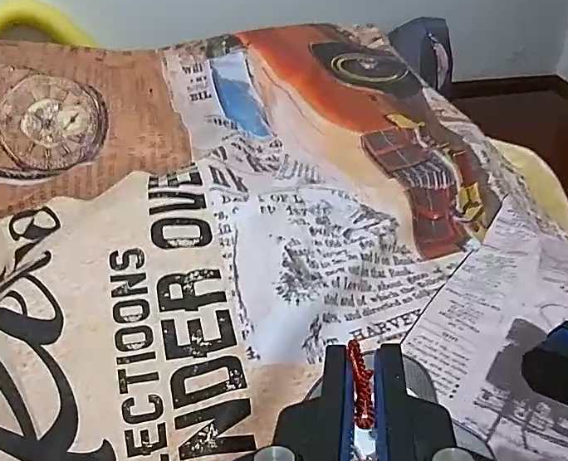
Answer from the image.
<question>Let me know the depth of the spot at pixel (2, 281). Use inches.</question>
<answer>about 13.7 inches</answer>
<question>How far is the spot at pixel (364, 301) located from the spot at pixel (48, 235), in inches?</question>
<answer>about 9.7 inches</answer>
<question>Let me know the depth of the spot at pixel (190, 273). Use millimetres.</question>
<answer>about 316 millimetres</answer>
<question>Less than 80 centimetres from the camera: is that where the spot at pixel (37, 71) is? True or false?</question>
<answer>true</answer>
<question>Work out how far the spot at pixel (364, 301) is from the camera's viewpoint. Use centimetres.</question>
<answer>about 32.8 centimetres</answer>
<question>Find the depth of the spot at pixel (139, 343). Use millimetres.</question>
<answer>about 281 millimetres</answer>
